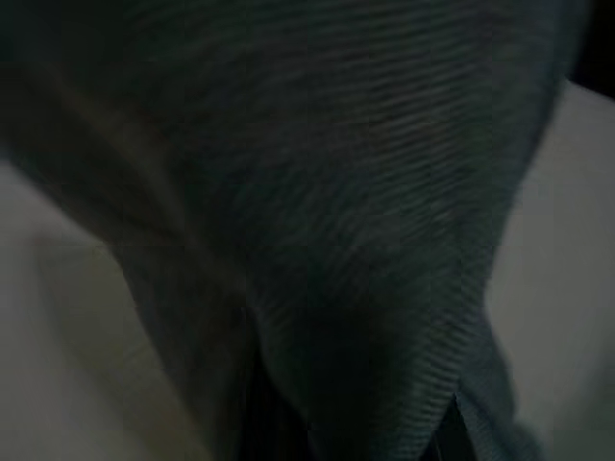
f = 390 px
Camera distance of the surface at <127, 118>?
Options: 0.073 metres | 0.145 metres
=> 0.073 metres
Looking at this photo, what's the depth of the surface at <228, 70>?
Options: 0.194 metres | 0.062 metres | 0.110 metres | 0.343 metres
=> 0.062 metres
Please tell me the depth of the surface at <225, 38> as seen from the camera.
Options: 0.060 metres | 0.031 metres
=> 0.060 metres
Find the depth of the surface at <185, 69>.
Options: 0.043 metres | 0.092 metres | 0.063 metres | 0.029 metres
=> 0.063 metres
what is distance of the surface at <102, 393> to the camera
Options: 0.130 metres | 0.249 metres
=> 0.249 metres
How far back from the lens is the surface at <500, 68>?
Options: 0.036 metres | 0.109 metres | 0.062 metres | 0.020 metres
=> 0.062 metres
